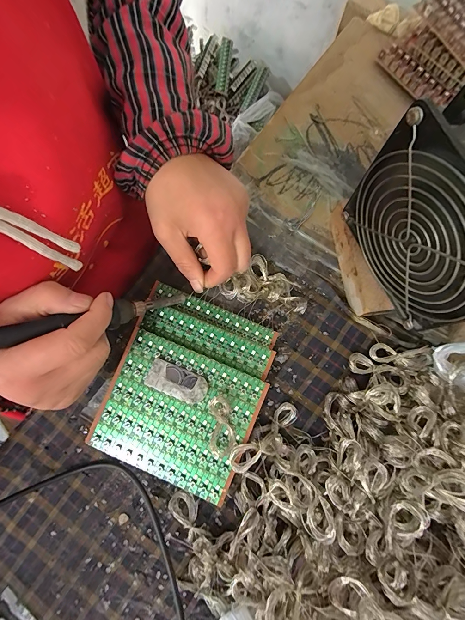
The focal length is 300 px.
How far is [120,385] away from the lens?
0.858 ft

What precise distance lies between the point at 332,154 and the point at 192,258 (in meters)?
0.20

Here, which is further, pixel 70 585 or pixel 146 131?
pixel 70 585

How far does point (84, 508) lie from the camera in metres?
0.27

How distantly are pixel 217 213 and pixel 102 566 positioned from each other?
12.26 inches

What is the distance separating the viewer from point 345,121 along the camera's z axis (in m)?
0.33

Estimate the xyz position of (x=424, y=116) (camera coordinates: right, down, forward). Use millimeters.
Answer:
(100, -101, 157)

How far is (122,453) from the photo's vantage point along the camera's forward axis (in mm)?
254

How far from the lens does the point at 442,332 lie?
0.29 metres

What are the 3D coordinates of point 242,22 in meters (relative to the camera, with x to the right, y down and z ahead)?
(0.020, -0.554, 0.582)

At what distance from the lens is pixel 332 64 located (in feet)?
1.15

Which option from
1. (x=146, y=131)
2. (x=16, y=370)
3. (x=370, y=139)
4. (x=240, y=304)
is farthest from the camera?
(x=370, y=139)

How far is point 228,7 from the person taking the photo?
0.57m

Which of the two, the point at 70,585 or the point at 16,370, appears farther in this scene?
the point at 70,585

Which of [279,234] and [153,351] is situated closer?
[153,351]

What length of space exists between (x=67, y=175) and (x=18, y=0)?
3.21 inches

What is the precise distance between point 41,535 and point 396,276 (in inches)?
14.59

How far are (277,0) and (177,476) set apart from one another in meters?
0.72

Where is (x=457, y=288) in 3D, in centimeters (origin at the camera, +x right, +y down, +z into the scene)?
(13.5, -1.3, 18.1)

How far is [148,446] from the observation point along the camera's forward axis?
255 mm

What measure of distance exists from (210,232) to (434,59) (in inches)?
12.08

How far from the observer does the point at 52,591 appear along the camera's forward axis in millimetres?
259

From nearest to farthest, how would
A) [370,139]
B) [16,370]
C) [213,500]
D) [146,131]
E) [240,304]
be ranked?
[16,370]
[146,131]
[213,500]
[240,304]
[370,139]
